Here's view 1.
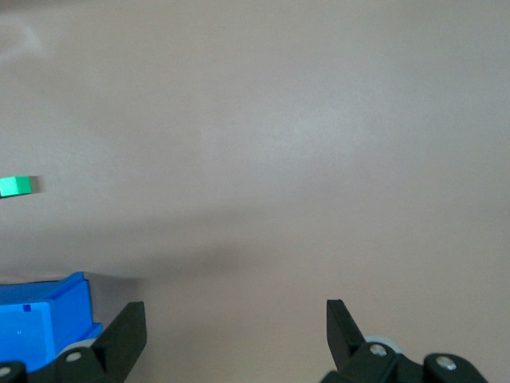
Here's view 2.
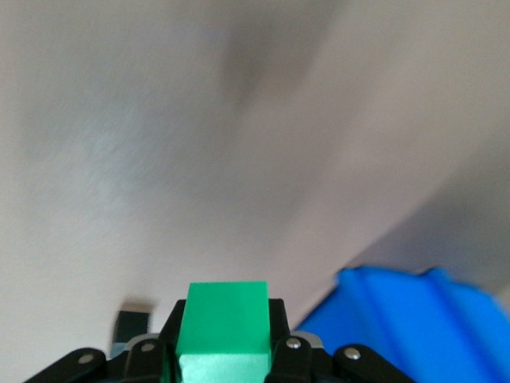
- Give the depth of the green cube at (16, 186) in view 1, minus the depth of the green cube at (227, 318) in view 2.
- 474mm
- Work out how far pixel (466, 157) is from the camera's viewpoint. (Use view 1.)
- Roughly 619mm
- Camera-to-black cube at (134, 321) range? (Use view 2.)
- Roughly 345mm
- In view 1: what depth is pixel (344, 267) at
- Roughly 644mm
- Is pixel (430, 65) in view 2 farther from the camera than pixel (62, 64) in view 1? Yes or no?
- No
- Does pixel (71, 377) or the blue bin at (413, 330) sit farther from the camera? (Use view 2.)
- The blue bin at (413, 330)
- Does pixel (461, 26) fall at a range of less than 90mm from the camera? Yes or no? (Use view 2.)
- No
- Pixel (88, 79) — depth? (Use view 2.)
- Roughly 188mm
